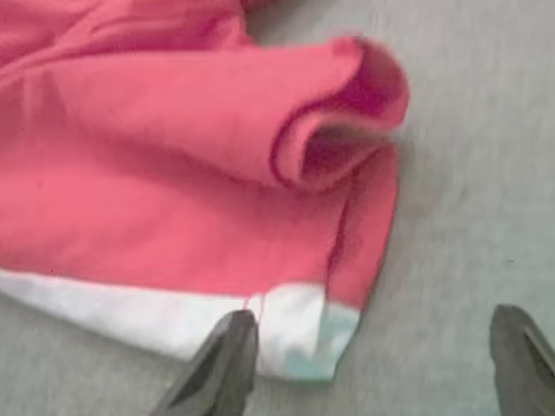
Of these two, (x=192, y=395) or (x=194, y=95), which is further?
(x=194, y=95)

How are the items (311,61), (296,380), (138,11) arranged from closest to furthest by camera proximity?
(296,380) → (311,61) → (138,11)

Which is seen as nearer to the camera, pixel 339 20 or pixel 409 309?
pixel 409 309

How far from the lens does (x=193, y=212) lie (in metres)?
0.155

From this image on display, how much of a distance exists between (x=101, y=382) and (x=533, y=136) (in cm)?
12.2

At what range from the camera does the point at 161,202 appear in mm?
161

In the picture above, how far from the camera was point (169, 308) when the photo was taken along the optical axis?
0.138m

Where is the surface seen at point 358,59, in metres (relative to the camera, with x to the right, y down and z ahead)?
(0.019, -0.034, 0.139)

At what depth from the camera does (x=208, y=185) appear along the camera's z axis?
0.521ft

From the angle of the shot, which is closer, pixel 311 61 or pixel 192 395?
pixel 192 395

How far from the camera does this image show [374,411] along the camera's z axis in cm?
11.0

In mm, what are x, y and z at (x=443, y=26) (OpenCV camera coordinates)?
(55, -59, 192)

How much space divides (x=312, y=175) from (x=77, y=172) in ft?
0.272

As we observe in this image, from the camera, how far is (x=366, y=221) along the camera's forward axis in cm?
13.9

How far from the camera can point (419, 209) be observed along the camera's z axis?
0.139 metres

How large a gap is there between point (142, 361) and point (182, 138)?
0.056m

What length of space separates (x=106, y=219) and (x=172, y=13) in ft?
0.293

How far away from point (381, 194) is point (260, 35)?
0.110 meters

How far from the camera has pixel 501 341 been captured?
0.304 ft

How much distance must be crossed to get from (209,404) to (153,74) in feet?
0.365

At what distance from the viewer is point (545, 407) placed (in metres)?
0.077

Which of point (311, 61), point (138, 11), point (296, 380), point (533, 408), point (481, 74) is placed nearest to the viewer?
point (533, 408)

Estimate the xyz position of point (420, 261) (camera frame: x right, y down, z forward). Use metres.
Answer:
(0.032, 0.012, 0.129)
